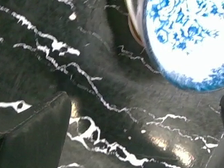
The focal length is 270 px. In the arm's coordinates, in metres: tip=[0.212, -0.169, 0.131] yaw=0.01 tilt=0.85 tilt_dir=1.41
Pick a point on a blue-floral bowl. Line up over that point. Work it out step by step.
Blue-floral bowl: at (208, 11)
Going straight down, the gripper lands at: (125, 80)
Offset right in the image ≈ 0.059 m
Offset up in the image ≈ 0.059 m
Image right, in the arm's axes = (cos(yaw), sin(yaw)) = (cos(0.01), sin(0.01)) = (1.000, 0.010)
Image up, in the arm's axes = (-sin(yaw), cos(yaw)) = (-0.010, 1.000)
Move = offset right × image right + offset up × image up = 0.059 × (1.000, 0.010) + 0.059 × (-0.010, 1.000) = (0.058, 0.060) m
New position = tip + move = (0.212, -0.169) + (0.058, 0.060) = (0.270, -0.109) m
Length of the move = √(0.058² + 0.060²) = 0.083 m
Lined up already (within 0.02 m)? 0.083 ≥ 0.02, so no
